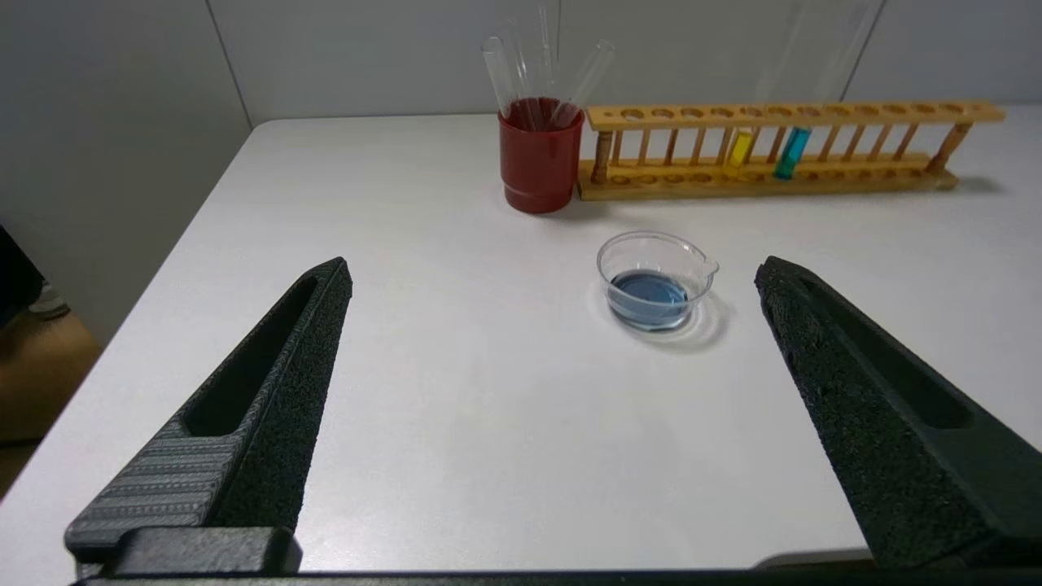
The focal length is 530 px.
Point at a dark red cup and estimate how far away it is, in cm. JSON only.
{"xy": [537, 151], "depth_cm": 48.0}
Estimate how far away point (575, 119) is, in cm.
50.1
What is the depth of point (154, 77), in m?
0.662
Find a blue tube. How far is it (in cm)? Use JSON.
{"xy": [801, 133], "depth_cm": 51.7}
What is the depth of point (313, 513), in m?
0.297
